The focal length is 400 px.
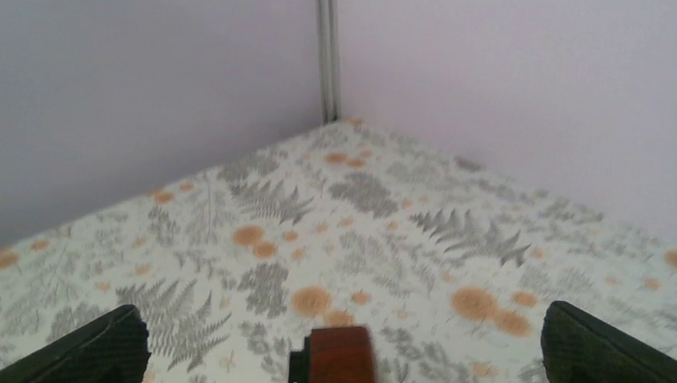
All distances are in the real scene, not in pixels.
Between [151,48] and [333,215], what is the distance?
14.88 inches

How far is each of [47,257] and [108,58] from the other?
28.6cm

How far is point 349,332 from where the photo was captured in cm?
16.5

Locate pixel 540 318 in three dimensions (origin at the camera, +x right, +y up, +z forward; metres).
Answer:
(0.204, -0.128, 0.403)

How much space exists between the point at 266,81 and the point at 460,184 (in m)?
0.408

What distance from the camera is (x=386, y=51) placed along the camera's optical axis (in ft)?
2.376

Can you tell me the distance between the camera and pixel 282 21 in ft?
2.412

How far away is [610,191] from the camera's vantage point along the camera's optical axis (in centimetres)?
52.7

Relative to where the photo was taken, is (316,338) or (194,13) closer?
(316,338)

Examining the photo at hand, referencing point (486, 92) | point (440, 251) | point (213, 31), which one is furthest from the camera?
point (213, 31)

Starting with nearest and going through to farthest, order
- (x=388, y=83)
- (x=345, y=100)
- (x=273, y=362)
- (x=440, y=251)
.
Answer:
(x=273, y=362), (x=440, y=251), (x=388, y=83), (x=345, y=100)

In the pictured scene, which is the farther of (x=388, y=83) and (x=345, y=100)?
(x=345, y=100)

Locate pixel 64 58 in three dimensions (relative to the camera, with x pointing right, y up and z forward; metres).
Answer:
(-0.372, 0.182, 0.541)

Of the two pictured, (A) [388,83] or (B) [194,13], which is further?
(A) [388,83]

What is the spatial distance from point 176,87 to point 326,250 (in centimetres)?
38.3

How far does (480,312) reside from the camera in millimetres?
412

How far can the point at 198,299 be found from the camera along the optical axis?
17.37 inches

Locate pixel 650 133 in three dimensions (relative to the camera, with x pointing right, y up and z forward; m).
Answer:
(0.368, 0.069, 0.466)

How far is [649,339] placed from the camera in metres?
0.378

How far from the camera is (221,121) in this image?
732 millimetres

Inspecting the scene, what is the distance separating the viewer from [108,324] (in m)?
0.082

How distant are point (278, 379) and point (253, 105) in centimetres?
53.6

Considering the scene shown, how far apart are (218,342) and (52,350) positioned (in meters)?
0.349
